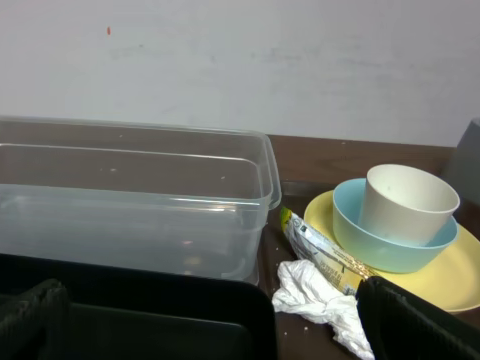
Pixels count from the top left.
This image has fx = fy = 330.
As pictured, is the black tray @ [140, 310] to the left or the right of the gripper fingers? Left.
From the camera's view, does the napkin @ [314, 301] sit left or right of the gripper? Right.
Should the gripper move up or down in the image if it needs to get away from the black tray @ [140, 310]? Up.
